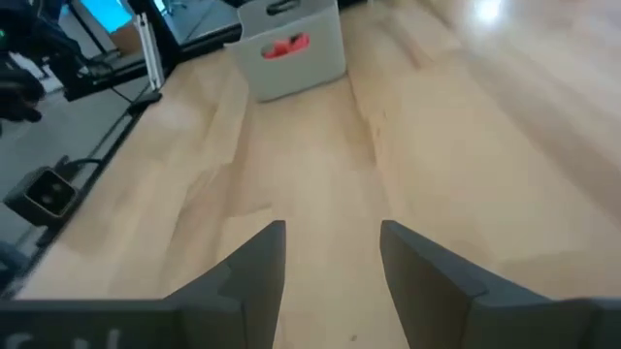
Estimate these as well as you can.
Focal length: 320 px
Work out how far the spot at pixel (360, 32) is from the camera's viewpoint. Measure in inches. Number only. 19.2
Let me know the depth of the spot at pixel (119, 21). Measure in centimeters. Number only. 430.4
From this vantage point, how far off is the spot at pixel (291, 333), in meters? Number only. 0.180
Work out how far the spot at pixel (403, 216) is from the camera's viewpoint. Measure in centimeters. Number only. 21.5
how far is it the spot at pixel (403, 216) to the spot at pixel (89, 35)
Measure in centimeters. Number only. 574.8
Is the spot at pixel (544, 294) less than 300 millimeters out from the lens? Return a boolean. True
